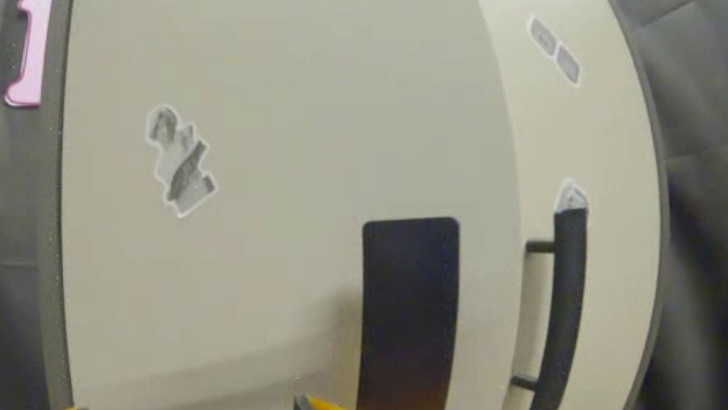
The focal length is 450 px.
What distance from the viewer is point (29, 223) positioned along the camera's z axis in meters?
0.613

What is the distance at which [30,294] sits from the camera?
0.592m

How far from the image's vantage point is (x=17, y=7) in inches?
26.09

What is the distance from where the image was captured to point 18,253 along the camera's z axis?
593 mm

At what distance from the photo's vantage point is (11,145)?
2.034ft
